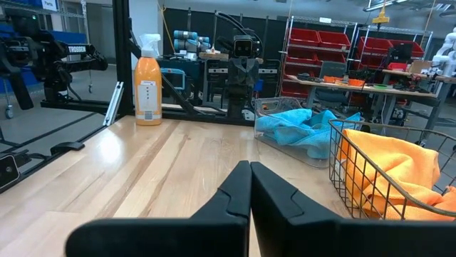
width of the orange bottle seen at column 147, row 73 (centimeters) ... 7.0
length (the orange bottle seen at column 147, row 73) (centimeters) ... 24.6
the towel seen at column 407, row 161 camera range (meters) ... 0.376
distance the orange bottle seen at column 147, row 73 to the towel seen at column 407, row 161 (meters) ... 0.614
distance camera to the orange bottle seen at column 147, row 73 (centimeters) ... 63.3
